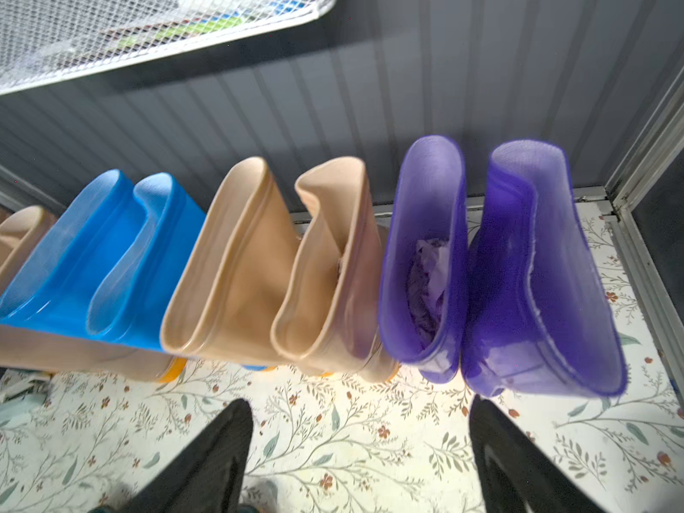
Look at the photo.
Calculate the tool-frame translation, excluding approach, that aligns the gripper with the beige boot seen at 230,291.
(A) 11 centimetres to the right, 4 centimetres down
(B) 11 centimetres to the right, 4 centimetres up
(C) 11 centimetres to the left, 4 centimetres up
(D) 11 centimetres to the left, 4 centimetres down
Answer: (D)
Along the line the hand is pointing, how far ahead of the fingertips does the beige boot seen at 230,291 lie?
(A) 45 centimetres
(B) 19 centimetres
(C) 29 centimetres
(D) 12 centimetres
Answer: (D)
